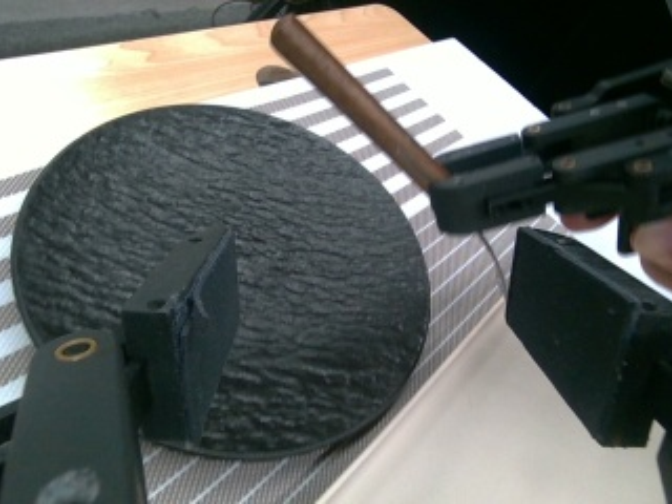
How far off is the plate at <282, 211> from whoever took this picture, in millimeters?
273 mm.
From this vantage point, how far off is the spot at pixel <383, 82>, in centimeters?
41.7 cm.
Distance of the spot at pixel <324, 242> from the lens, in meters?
0.270 m.
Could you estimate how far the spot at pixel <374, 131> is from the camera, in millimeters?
162 mm.
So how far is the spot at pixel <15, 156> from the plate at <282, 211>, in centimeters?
14.7 cm.
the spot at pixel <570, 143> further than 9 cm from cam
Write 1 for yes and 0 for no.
1
